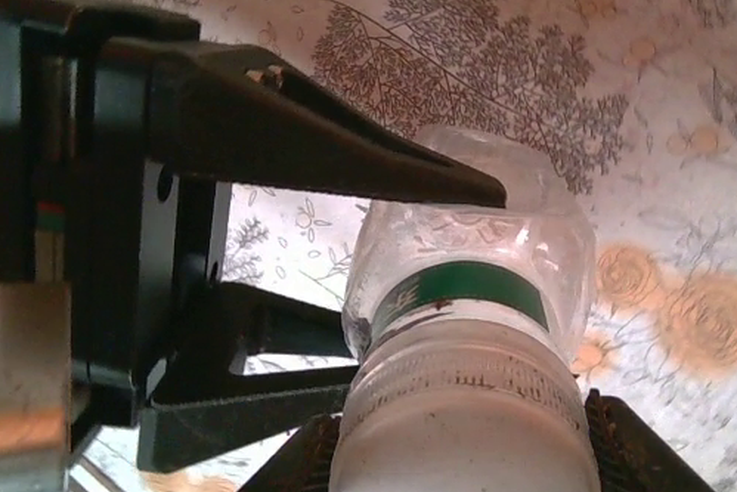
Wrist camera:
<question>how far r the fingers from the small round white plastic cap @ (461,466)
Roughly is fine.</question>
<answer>2 cm</answer>
